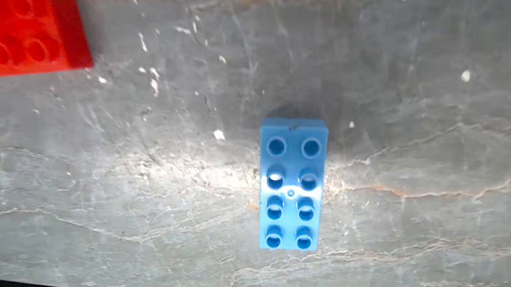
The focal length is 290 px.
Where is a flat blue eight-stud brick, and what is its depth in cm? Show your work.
Position in the image: (292, 184)
Opposite edges: (260, 176), (323, 183)
Size in the image = √((323 − 260)² + (183 − 176)²) = 63 px
Actual size ≈ 3.1 cm
Depth = focal length × actual size / size in the image = 290 × 3.1 / 63 = 14.3 cm
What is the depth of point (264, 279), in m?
0.19
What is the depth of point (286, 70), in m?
0.14
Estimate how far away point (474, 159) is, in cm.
15.7
